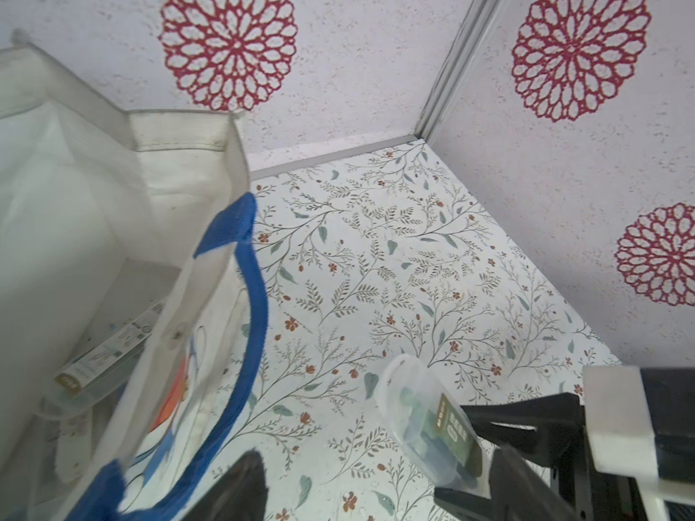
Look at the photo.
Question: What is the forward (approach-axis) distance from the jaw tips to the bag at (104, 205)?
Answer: 21.8 cm.

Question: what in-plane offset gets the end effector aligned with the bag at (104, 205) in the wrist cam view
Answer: 24.8 cm to the left and 1.8 cm up.

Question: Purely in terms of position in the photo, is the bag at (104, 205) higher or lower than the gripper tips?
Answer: Higher.

